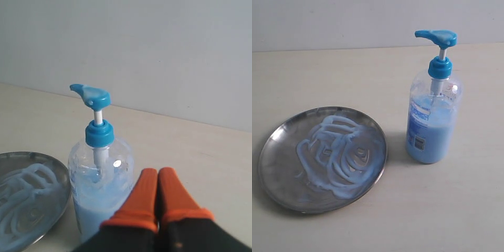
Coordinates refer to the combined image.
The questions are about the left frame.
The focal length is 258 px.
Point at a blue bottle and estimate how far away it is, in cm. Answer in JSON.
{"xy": [100, 178], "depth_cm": 32.5}
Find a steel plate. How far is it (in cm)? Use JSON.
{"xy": [61, 181], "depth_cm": 52.9}
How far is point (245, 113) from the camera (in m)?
0.676
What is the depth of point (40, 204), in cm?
48.1
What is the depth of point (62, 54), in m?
0.773
